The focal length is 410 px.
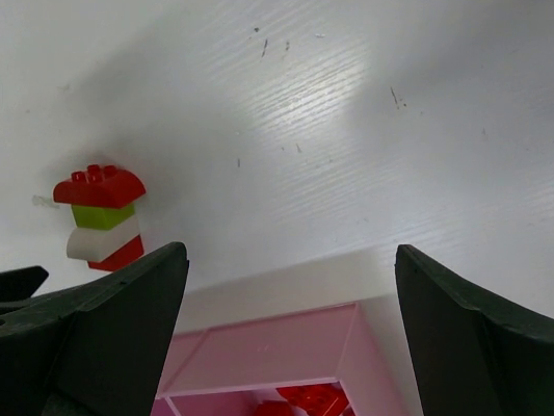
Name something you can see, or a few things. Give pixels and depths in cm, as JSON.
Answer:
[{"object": "wide pink tray", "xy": [275, 354], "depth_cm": 29.3}]

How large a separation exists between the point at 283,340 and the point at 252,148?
0.471ft

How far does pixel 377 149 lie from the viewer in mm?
251

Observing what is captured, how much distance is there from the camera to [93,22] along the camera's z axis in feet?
0.93

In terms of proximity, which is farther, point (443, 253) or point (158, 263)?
point (443, 253)

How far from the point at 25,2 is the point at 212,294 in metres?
0.26

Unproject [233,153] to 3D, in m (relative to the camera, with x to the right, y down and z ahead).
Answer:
(-0.030, -0.038, 0.289)

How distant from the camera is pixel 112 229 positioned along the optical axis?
32.5 centimetres

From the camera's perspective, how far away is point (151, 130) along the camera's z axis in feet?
1.00

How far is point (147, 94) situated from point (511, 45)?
9.17 inches

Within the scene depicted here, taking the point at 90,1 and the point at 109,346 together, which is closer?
the point at 109,346

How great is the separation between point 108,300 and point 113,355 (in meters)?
0.01

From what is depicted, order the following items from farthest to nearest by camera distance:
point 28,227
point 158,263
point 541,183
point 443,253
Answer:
1. point 28,227
2. point 443,253
3. point 541,183
4. point 158,263

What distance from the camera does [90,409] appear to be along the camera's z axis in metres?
0.09

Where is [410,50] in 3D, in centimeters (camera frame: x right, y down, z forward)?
(7.4, -8.8, 22.1)

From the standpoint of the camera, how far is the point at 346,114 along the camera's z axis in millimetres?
249

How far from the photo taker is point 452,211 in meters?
0.25

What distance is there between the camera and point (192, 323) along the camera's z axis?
0.38 metres
